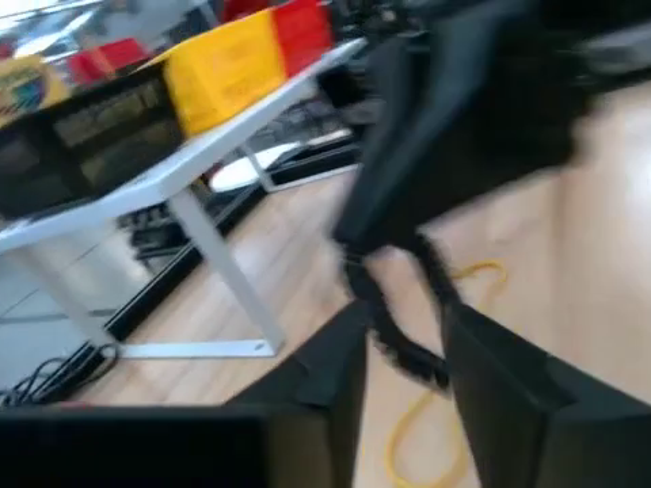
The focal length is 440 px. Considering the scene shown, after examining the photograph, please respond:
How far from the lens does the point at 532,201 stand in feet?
1.02

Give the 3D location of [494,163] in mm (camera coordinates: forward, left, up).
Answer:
(135, -54, 26)

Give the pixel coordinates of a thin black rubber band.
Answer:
(379,305)

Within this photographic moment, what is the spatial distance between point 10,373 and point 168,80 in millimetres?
3174

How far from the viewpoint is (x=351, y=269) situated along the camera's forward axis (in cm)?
13.3

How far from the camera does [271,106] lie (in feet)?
1.08

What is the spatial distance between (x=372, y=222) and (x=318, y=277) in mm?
244

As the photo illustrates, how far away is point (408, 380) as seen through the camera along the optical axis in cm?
22.7

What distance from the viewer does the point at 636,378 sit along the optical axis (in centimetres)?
16.8

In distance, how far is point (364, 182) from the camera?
13.9 cm

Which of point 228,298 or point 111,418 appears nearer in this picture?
point 111,418

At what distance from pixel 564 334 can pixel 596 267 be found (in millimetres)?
52

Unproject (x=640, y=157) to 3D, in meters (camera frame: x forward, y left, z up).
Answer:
(0.293, -0.226, 0.062)

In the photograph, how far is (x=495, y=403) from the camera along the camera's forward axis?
0.07 meters

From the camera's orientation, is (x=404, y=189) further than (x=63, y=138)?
No

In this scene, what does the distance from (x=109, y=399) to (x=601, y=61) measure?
387mm

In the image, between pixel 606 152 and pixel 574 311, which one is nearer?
pixel 574 311

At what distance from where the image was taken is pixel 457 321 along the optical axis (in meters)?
0.09
